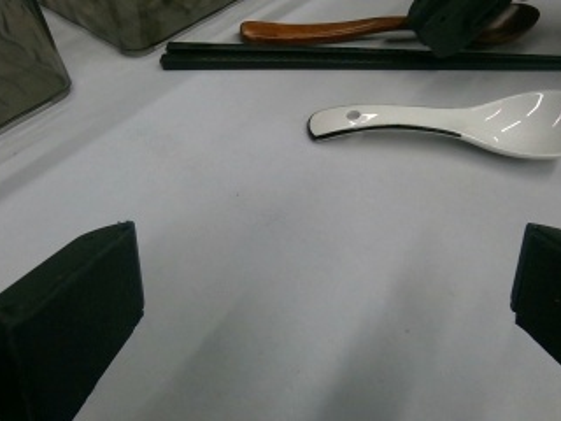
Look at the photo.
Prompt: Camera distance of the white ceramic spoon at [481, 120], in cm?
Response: 17.7 cm

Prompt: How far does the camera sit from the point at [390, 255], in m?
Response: 0.144 m

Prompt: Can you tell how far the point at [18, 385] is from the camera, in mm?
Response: 54 mm

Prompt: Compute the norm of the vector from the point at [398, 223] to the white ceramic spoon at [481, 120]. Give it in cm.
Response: 7.1 cm

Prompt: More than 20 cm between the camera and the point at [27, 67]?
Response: no

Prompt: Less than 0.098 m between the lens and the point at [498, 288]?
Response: no

